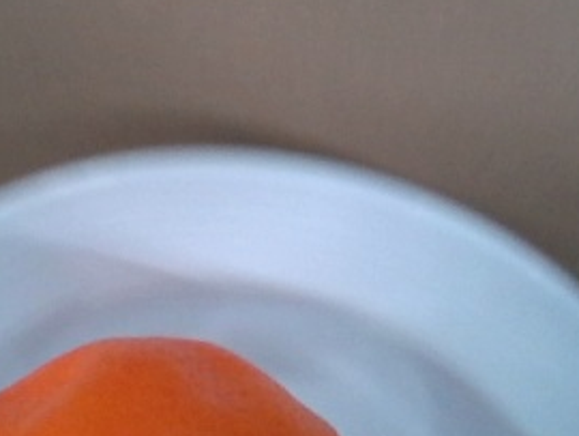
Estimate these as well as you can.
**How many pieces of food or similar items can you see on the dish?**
Just one.

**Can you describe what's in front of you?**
I see part of a white plate on a plain brownish-grey surface. A bright orange, rounded object, which looks like a fruit, is on the plate and is cut off by the bottom of the view. The picture is somewhat blurry.

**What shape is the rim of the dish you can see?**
Its rim is curved, like part of a circle.

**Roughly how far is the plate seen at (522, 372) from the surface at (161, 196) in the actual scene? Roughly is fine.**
0.09 meters

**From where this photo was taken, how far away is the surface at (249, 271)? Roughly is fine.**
0.19 meters

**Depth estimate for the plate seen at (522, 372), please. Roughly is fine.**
0.19 meters

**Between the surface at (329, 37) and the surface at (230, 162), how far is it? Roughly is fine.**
0.04 meters

